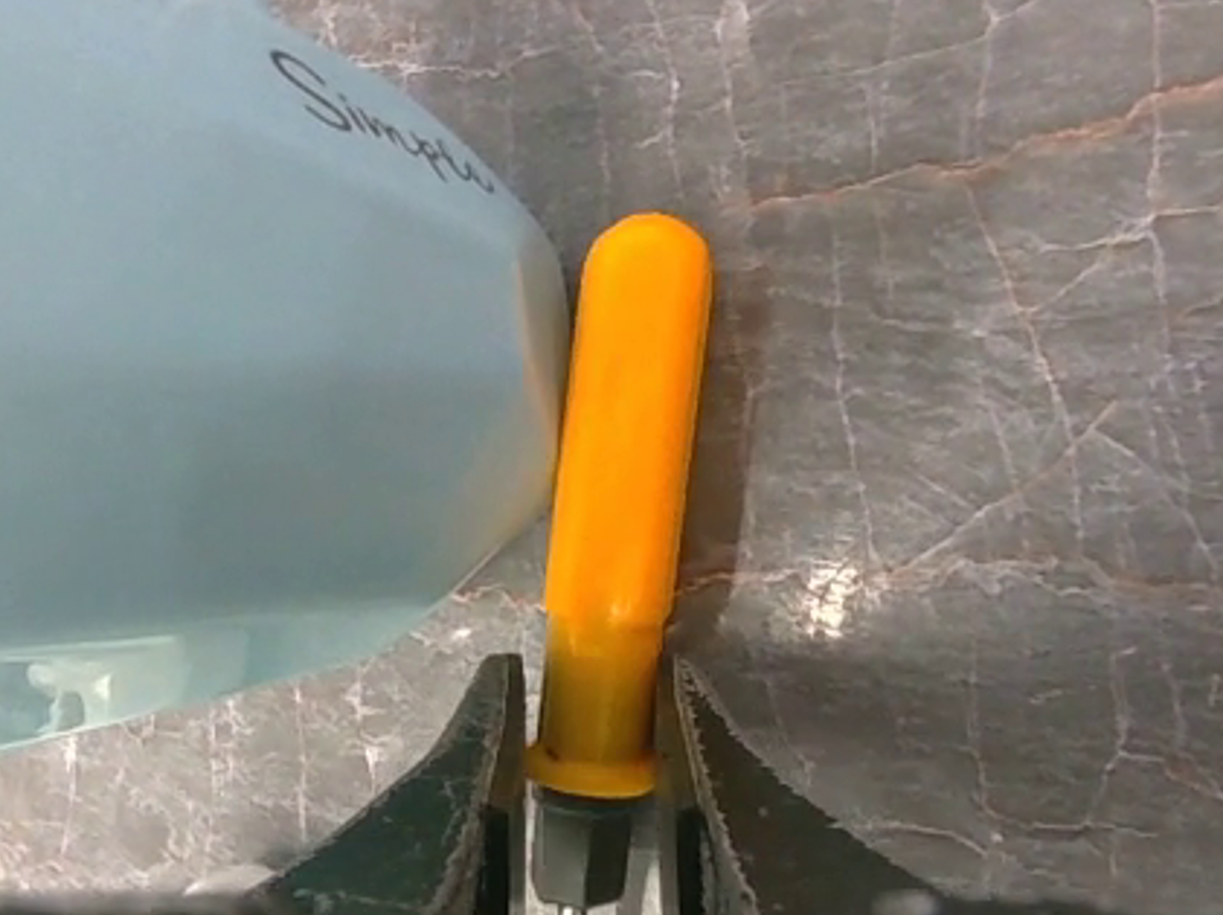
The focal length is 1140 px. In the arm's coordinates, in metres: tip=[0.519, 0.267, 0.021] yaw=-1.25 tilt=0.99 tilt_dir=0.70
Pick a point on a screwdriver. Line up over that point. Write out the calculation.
Screwdriver: at (626, 483)
Going straight down, the gripper lands at: (593, 681)
Error right in the image ≈ 0.009 m
Error up in the image ≈ 0.026 m
Image right, in the arm's axes = (cos(yaw), sin(yaw)) = (cos(-1.25), sin(-1.25)) = (0.315, -0.949)
Image up, in the arm's axes = (-sin(yaw), cos(yaw)) = (0.949, 0.315)
Move = error right × image right + error up × image up = 0.009 × (0.315, -0.949) + 0.026 × (0.949, 0.315) = (0.028, 0.000) m
Goal = tip + move = (0.519, 0.267) + (0.028, 0.000) = (0.547, 0.267) m
Distance to move = √(0.028² + 0.000²) = 0.028 m
Lined up before the move (within 0.02 m)? 0.028 ≥ 0.02, so no
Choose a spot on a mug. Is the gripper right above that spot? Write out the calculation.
Mug: at (65, 335)
Going straight down, the gripper lands at: (593, 681)
Error right in the image ≈ 0.004 m
Error up in the image ≈ 0.032 m
Image right, in the arm's axes = (cos(yaw), sin(yaw)) = (cos(-1.25), sin(-1.25)) = (0.315, -0.949)
Image up, in the arm's axes = (-sin(yaw), cos(yaw)) = (0.949, 0.315)
Move = error right × image right + error up × image up = 0.004 × (0.315, -0.949) + 0.032 × (0.949, 0.315) = (0.032, 0.006) m
Goal = tip + move = (0.519, 0.267) + (0.032, 0.006) = (0.551, 0.273) m
Distance to move = √(0.032² + 0.006²) = 0.033 m
Lined up (within 0.02 m)? 0.033 ≥ 0.02, so no
